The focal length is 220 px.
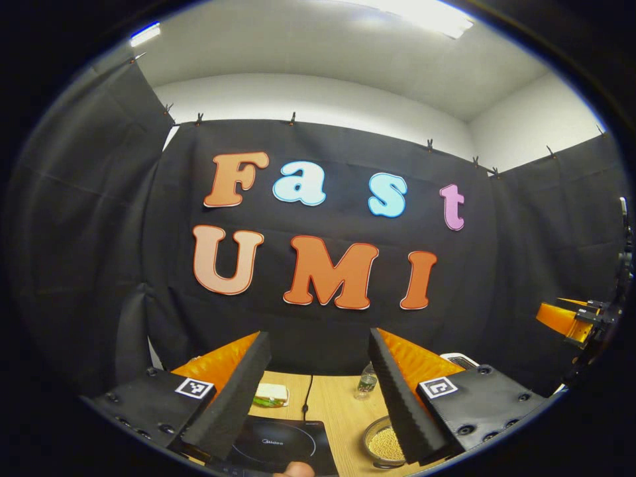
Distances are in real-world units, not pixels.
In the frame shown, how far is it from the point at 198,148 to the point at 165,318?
39.85 inches

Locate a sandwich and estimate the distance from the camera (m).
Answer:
[270,395], 0.507 m

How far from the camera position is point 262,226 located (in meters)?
0.87

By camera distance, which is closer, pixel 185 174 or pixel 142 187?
pixel 142 187

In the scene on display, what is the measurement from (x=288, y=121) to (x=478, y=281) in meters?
1.38

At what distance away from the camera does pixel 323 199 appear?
0.90m

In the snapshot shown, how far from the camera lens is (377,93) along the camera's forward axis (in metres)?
1.75

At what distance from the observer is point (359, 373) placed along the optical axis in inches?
31.40

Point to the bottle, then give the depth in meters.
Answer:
(366, 381), 0.556 meters

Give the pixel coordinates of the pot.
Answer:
[384, 442]

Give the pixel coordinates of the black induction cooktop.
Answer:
(280, 445)

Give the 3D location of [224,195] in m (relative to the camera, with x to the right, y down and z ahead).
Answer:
(-0.429, -0.226, 0.886)

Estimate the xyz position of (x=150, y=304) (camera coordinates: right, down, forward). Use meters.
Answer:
(-0.802, 0.360, 0.737)

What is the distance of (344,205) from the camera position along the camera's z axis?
2.926 feet

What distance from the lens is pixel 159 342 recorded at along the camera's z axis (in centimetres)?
71.3

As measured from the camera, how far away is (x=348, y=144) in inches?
36.66

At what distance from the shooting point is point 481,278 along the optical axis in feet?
2.88

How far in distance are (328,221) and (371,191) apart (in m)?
0.25

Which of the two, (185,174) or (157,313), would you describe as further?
(185,174)

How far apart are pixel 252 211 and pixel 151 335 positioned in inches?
35.06
